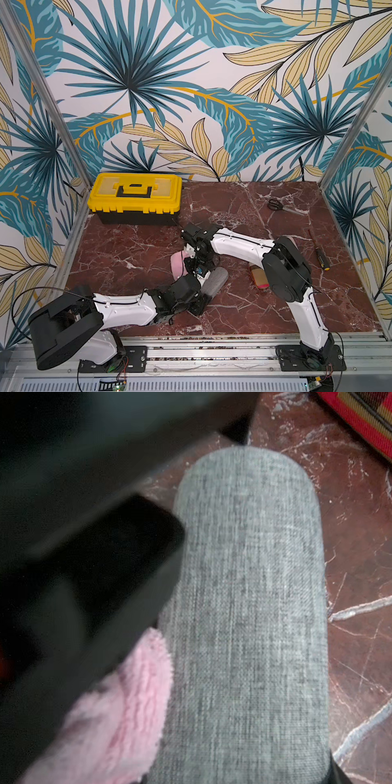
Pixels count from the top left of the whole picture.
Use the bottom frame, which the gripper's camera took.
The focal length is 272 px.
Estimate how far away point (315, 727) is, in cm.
8.7
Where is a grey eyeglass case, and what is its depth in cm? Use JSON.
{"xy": [244, 652], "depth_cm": 8.8}
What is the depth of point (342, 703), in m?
0.133
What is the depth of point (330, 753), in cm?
9.0
